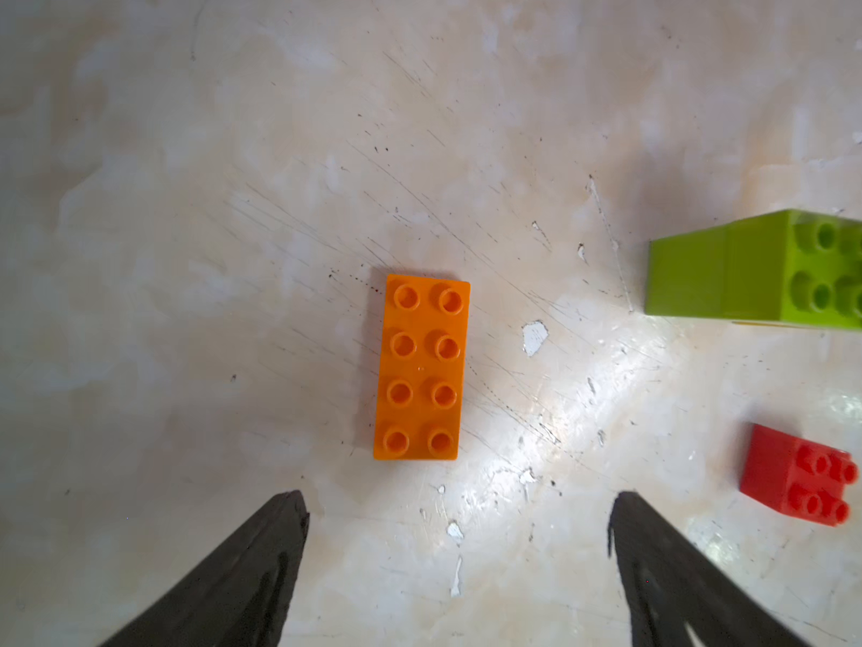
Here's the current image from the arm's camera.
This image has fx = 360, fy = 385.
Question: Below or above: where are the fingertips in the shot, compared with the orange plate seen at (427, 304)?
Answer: below

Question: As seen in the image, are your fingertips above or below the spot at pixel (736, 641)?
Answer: above

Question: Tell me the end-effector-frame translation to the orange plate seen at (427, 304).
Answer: left 0.9 centimetres, up 2.9 centimetres, forward 5.7 centimetres

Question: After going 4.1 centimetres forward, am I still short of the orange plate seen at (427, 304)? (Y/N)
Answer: Y

